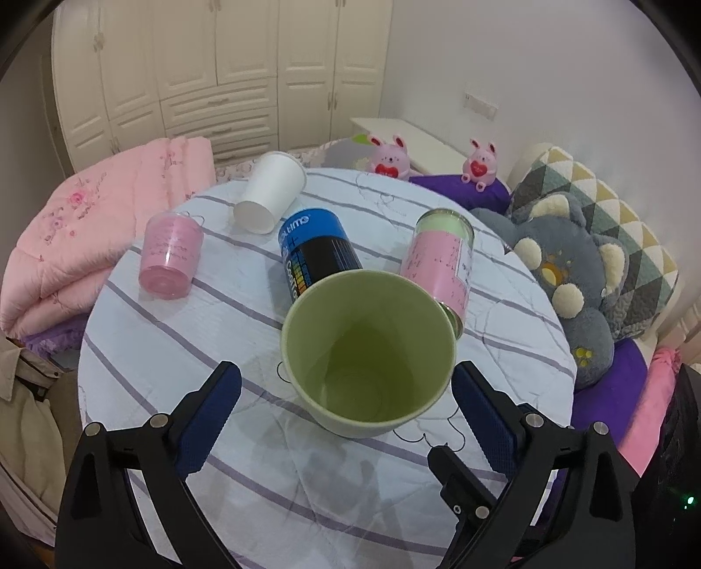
Q: Who's farther from the camera here, the surface at (238, 217) or the surface at (299, 382)?
A: I'd go with the surface at (238, 217).
Q: please estimate depth for the surface at (214, 464)
A: 14.4 centimetres.
Q: How far from the camera would you say the surface at (352, 174) is?
A: Maybe 40.8 centimetres.
